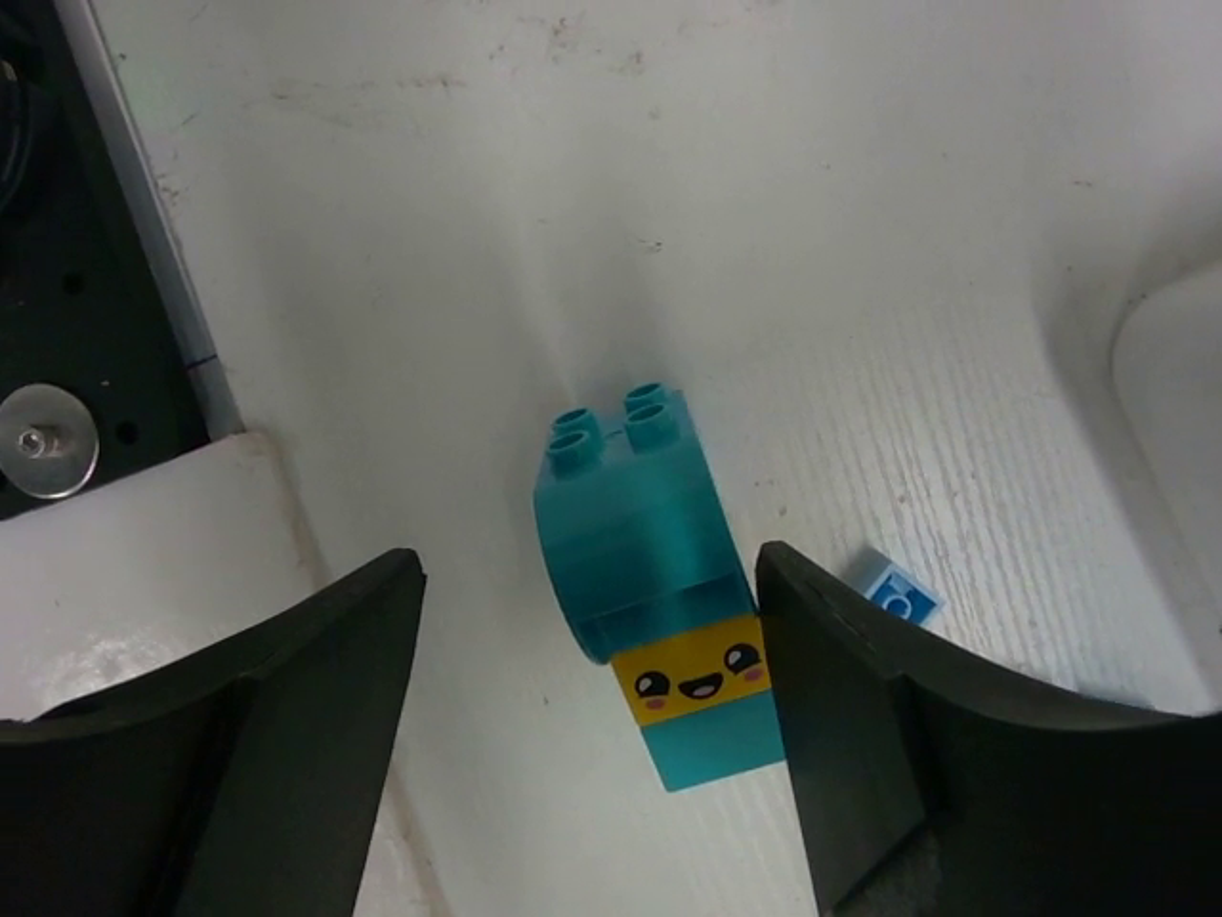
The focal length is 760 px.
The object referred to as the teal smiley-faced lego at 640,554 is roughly 3.2 in long.
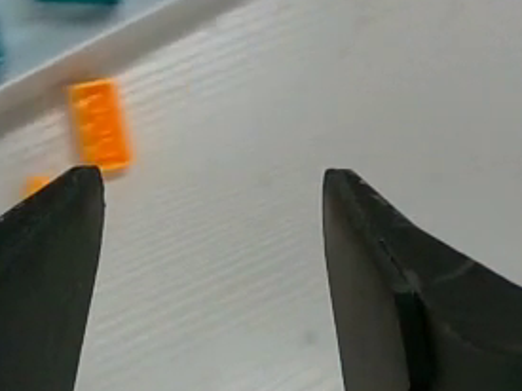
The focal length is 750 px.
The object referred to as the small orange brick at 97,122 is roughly 1.3 in long.
